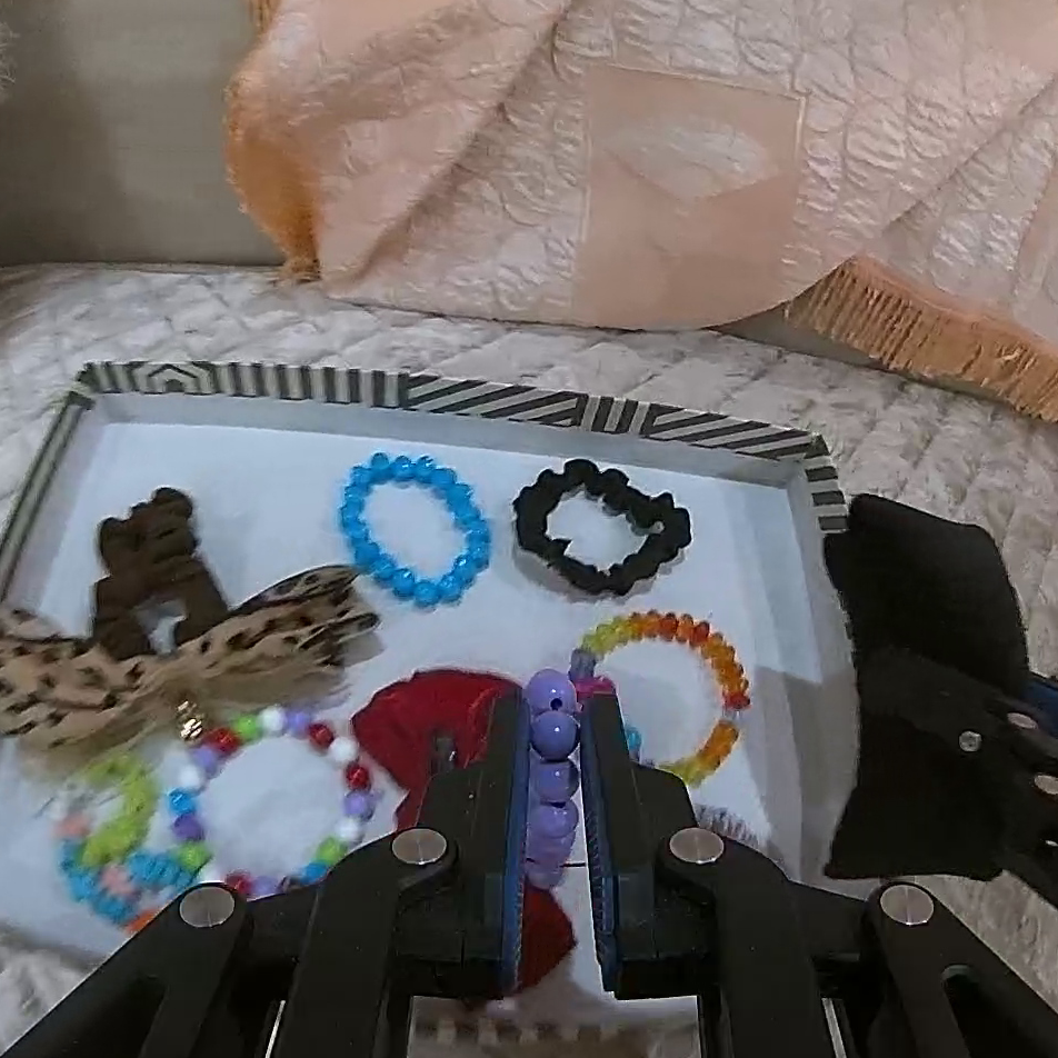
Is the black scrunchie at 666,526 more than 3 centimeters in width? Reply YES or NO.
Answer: YES
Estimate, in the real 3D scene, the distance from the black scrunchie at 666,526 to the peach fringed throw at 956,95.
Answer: 25.3 centimeters
